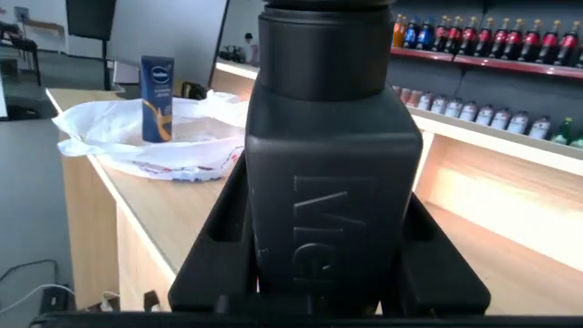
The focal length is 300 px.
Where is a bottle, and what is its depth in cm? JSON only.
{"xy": [531, 44], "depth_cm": 148.1}
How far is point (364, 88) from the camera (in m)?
0.068
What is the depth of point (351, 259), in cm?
7.4
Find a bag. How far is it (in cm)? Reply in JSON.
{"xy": [195, 158], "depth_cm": 46.9}
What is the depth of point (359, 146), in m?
0.059
